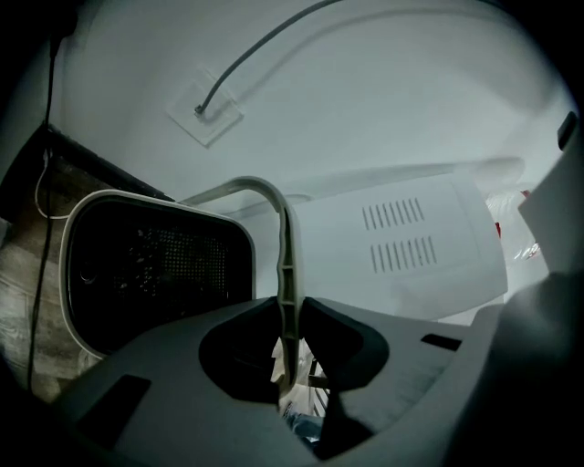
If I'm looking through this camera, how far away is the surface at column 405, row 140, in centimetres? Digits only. 16.5
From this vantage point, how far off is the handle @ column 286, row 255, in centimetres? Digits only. 10.5
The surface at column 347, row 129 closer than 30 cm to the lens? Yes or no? Yes.
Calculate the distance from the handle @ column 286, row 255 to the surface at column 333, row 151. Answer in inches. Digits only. 7.7
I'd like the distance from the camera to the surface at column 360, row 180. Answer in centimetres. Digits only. 26.1
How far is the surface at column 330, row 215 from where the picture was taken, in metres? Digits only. 0.283
